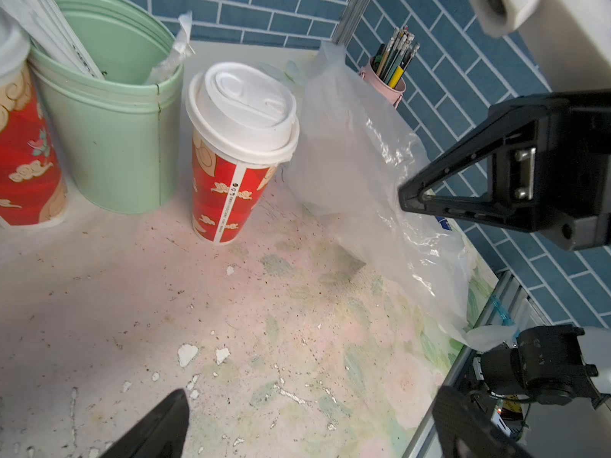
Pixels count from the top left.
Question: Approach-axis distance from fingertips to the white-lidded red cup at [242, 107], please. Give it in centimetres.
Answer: It's 15.4 centimetres.

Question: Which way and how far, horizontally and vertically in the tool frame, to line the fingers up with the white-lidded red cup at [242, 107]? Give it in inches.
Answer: It's 2.1 inches left and 3.5 inches up.

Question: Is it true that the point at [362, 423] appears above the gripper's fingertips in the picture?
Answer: No.

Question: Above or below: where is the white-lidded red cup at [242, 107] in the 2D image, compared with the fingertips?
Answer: In the 2D image, the white-lidded red cup at [242, 107] is above the fingertips.

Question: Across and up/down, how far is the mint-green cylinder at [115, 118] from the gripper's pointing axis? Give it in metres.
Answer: It's 0.155 metres left and 0.081 metres up.

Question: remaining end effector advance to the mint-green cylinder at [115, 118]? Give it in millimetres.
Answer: About 162 millimetres along the axis.

